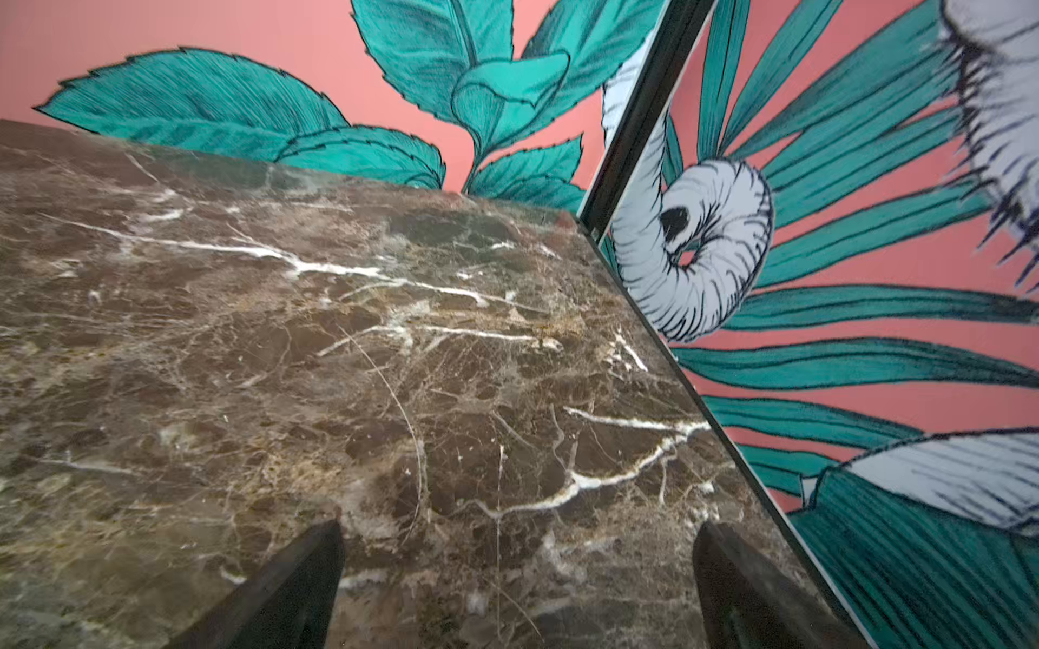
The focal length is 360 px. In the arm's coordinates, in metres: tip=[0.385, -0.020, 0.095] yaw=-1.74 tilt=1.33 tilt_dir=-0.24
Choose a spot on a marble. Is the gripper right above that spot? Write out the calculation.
Marble: at (290, 348)
Where the gripper would land: (459, 632)
Offset right in the picture ≈ -0.113 m
Offset up in the picture ≈ 0.121 m
Picture right, in the arm's axes = (cos(yaw), sin(yaw)) = (cos(-1.74), sin(-1.74)) = (-0.168, -0.986)
Picture up, in the arm's axes = (-sin(yaw), cos(yaw)) = (0.986, -0.168)
Move = offset right × picture right + offset up × picture up = -0.113 × (-0.168, -0.986) + 0.121 × (0.986, -0.168) = (0.138, 0.091) m
Goal = tip + move = (0.385, -0.020) + (0.138, 0.091) = (0.523, 0.071) m
Length of the move = √(0.138² + 0.091²) = 0.165 m
Lined up (within 0.02 m)? 0.165 ≥ 0.02, so no
